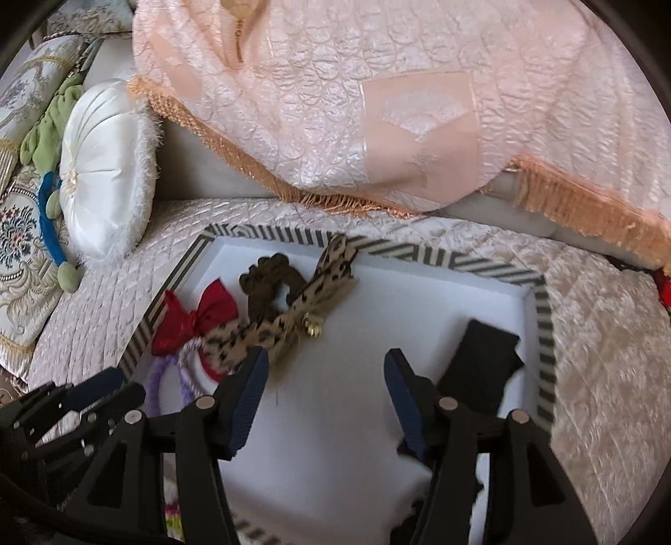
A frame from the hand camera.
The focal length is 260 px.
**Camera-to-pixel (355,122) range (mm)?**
Approximately 195 mm.

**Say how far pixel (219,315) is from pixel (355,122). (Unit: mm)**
Approximately 206 mm.

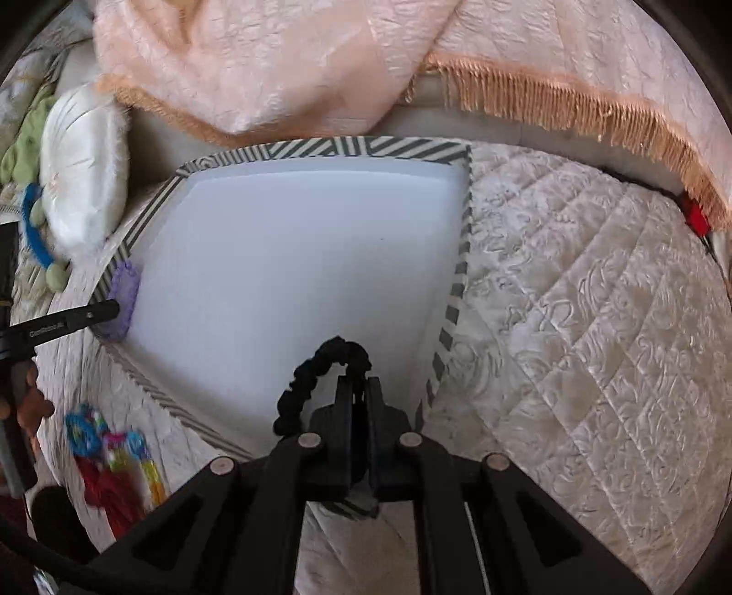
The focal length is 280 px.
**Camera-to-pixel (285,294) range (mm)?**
Approximately 179 mm.

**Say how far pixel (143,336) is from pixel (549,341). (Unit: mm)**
Approximately 306 mm.

